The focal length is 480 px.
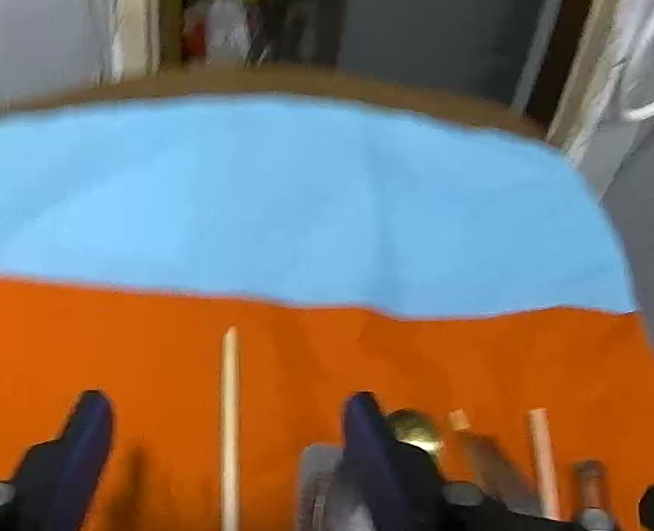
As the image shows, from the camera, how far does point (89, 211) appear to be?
0.212 metres

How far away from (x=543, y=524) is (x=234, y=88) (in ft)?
1.002

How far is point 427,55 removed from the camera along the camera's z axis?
986 mm

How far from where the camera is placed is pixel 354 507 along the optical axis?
142mm

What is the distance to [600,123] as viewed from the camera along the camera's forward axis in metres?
0.710

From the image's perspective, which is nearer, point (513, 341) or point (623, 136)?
point (513, 341)

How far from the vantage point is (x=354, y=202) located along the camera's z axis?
256 mm

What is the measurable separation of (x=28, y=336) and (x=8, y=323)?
0.040ft

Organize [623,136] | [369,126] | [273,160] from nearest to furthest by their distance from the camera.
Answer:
[273,160] → [369,126] → [623,136]

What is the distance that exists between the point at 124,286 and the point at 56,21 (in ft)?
1.606

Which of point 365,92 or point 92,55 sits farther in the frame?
point 92,55

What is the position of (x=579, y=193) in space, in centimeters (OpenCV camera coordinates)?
(19.5, -5.4, 32.8)

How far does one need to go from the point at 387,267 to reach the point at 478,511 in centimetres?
16.5

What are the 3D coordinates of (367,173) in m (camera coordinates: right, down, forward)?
(0.024, -0.052, 0.272)

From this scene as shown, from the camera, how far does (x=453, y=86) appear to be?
106.2 cm

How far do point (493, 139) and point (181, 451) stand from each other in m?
0.288

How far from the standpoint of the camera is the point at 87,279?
0.620 feet

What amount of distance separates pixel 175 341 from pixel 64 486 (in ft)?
0.362

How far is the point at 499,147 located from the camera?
1.057 ft

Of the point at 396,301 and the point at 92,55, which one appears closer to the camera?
the point at 396,301

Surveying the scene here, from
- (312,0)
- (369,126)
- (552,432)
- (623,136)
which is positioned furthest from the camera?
(312,0)

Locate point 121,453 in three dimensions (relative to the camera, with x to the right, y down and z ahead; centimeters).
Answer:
(-7.0, 6.6, 14.8)

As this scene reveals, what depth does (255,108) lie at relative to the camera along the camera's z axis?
11.52 inches
